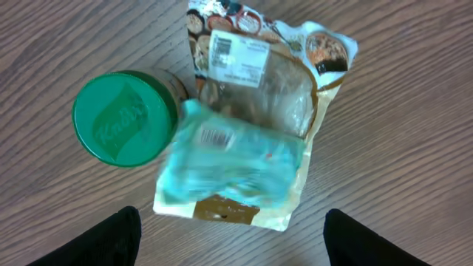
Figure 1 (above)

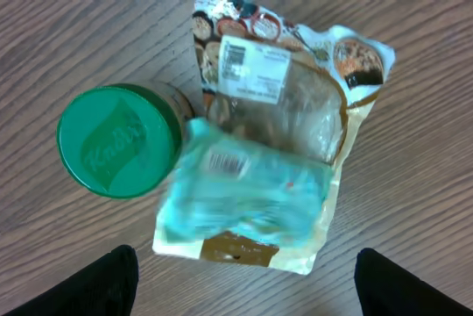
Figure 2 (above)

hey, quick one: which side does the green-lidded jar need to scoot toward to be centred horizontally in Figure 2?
right
